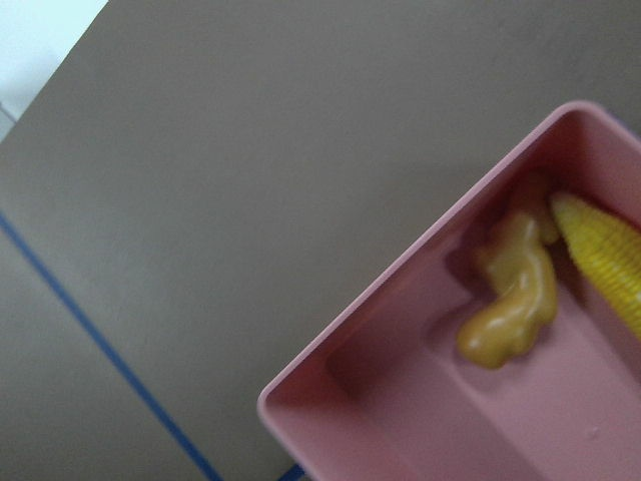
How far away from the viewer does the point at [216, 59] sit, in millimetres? It's about 381 millimetres away.
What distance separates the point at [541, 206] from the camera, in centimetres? 30.1 centimetres from the camera.
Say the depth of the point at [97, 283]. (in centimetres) About 41.3 centimetres from the camera.
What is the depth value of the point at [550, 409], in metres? 0.311 metres.
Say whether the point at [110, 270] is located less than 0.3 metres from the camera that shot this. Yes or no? No.
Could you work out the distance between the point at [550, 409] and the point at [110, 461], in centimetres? roughly 36.1 centimetres
